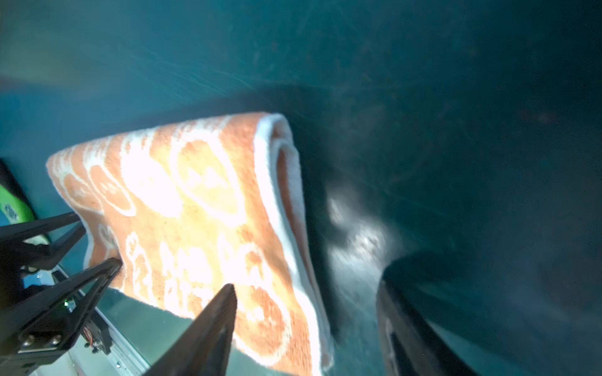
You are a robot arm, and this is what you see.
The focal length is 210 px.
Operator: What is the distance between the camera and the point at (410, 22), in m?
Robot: Looks like 0.064 metres.
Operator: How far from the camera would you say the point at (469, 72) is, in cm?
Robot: Somewhere near 6.1 centimetres.
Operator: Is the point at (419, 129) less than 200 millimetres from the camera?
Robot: Yes.
